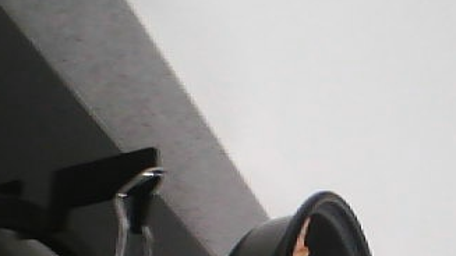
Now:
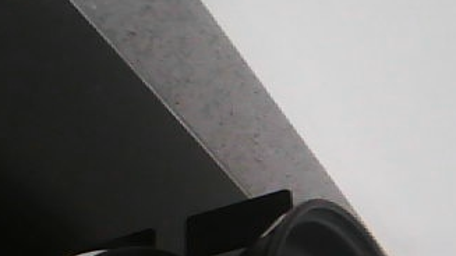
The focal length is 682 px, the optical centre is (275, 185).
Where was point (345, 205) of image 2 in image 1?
[236, 176]
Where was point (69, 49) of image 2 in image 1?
out of view
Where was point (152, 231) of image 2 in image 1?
[20, 182]
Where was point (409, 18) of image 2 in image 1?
[301, 3]
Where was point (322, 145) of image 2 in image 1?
[217, 117]
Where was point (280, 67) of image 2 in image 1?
[178, 37]
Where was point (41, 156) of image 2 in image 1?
out of view
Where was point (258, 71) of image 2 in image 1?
[156, 38]
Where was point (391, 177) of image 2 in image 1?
[280, 153]
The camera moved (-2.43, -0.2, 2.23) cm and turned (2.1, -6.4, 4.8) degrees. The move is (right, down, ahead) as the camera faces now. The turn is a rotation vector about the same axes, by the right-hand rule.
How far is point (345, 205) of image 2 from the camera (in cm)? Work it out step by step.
Match in image 1: (236, 176)
Lens distortion: small
Without the rotation = (236, 176) rotated by (-2.1, 6.4, -4.8) degrees = (313, 201)
Parallax in x = 313 - 345 = -32 px
Pixels from centre = 313 - 275 = 38 px
Depth = (focal length × move right - pixels from centre × move ahead) / parallax = (682 × (-2.43) - 38 × 2.23) / (-32) = (-1657.26 - 84.74) / (-32) = -1742 / (-32) = 54.4 cm
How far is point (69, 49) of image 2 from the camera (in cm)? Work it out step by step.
Match in image 1: out of view, so can't triangulate
Depth by eye ≈ 28.4 cm
